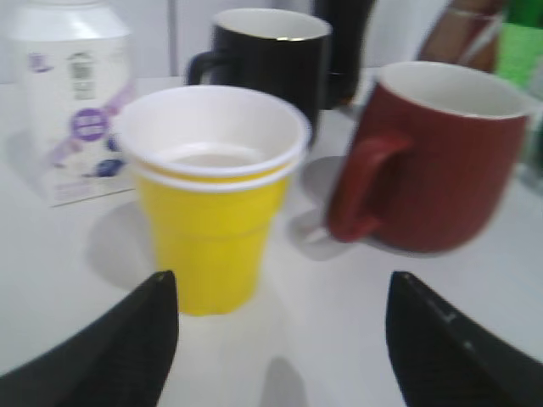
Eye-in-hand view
The spot at pixel 75,273 or the spot at pixel 319,115: which one is nearer the camera?

the spot at pixel 75,273

Kindly provide the distance between the spot at pixel 334,248 and the spot at pixel 319,115. Roughly is fine.

5 inches

How far does the spot at pixel 421,274 lie from the point of view of this shot? Roughly is fine.

9 inches

Tell me which of the spot at pixel 334,248 and the spot at pixel 274,13 is more distant from the lens.

the spot at pixel 274,13

Depth reading at the spot at pixel 515,312? Roughly is fine.

8 inches

Looking at this photo, what's the depth of the spot at pixel 445,213? Roughly is fine.

8 inches

